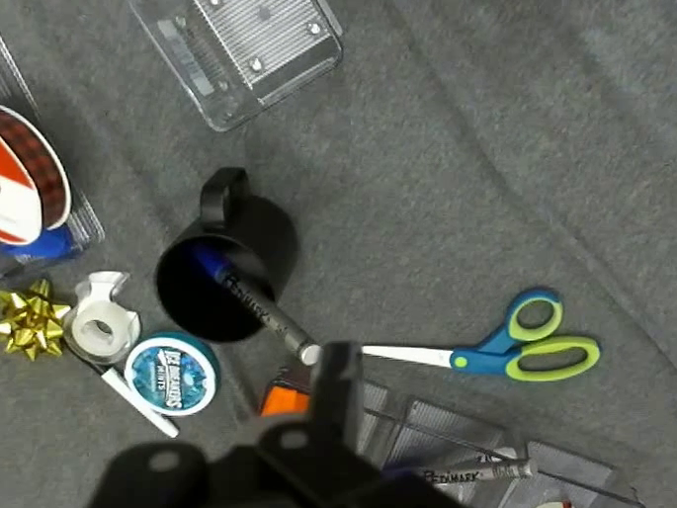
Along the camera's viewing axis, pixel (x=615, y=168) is 52.2 centimetres out.
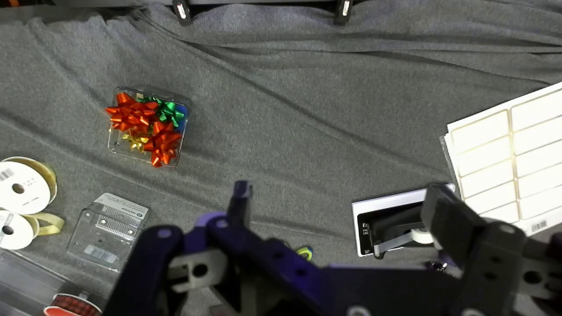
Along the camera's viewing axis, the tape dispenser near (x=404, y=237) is 55.6 centimetres out.
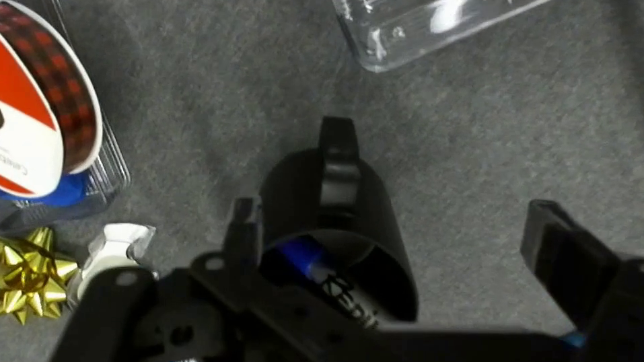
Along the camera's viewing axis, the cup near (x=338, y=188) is 20.4 centimetres out.
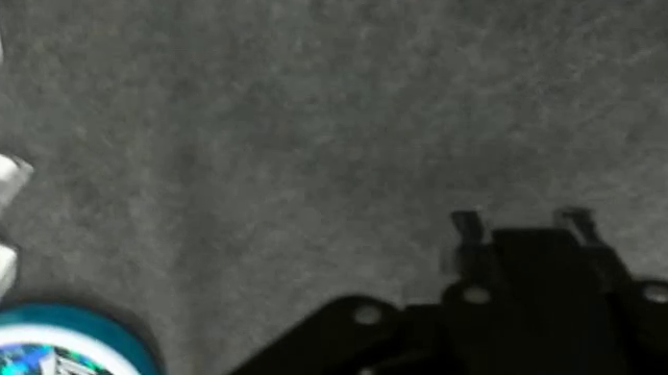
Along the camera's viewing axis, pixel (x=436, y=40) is 22.6 centimetres out.
